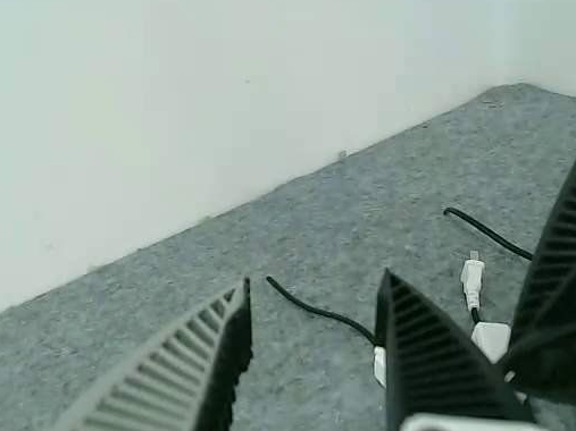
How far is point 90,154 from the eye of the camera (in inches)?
18.67

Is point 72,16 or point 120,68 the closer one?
point 72,16

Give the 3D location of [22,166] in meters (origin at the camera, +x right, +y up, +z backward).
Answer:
(-0.227, 0.042, -0.445)

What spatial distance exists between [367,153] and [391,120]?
75 mm

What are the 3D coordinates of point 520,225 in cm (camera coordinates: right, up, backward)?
(20.3, -0.8, -44.3)

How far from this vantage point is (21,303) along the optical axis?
480mm

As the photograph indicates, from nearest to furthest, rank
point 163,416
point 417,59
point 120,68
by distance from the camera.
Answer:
point 163,416
point 120,68
point 417,59

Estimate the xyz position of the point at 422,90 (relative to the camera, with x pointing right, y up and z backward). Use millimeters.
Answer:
(184, 173, -696)

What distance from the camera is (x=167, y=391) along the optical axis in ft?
0.290

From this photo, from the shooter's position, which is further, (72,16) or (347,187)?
(347,187)

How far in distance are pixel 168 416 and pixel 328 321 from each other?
31.6 cm

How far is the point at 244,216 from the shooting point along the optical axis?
22.13 inches

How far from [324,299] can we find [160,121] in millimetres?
239

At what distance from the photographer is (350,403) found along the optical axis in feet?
1.055

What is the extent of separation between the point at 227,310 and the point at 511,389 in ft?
0.190

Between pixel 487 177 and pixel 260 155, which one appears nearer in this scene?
pixel 487 177

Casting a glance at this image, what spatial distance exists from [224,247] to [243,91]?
0.168m

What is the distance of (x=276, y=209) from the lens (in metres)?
0.560

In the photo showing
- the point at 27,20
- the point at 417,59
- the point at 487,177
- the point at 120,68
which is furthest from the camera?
the point at 417,59

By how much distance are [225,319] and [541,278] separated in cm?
8.1

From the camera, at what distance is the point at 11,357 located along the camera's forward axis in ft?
1.414

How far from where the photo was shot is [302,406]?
1.072 feet

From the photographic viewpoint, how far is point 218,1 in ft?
1.630
